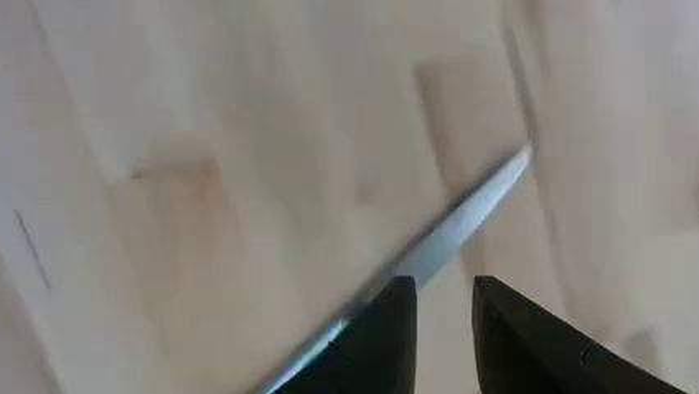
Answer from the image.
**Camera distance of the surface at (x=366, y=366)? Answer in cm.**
approx. 6.8 cm

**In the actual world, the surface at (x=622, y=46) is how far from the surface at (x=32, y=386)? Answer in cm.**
approx. 29.3 cm

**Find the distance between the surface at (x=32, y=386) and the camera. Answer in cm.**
approx. 23.1 cm

